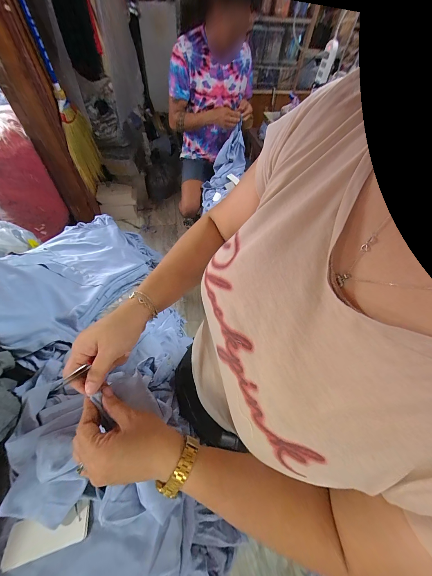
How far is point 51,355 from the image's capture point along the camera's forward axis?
0.555 meters

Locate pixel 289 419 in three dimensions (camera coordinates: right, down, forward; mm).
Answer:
(57, 102, 177)

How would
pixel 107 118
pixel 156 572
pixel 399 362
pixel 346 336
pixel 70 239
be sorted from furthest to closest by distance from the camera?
pixel 107 118
pixel 70 239
pixel 156 572
pixel 346 336
pixel 399 362

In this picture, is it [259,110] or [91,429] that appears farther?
[259,110]

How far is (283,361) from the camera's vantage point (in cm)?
19.0

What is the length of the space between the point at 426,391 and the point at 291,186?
17.9 cm

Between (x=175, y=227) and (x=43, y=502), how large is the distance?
1916 millimetres

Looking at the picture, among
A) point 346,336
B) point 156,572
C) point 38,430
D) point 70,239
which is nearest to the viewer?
point 346,336

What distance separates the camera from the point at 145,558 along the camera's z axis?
30.4 cm

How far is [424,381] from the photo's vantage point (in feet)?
0.431

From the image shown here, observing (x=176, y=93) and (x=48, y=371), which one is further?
(x=176, y=93)

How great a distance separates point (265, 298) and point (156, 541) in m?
0.381

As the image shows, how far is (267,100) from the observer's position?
192.8 centimetres

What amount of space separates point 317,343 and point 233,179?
50.43 inches

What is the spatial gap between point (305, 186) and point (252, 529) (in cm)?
33.0

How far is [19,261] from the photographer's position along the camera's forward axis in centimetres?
68.2

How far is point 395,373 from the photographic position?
14.1 cm

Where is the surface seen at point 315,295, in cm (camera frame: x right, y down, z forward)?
(8.3, 0.6, 19.0)

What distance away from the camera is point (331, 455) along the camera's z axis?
0.160 m

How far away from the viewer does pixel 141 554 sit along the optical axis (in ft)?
1.008

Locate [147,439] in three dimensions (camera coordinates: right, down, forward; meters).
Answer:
(-0.069, 0.152, 0.229)

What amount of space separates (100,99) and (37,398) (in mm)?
2138

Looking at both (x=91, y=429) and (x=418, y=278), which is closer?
(x=418, y=278)
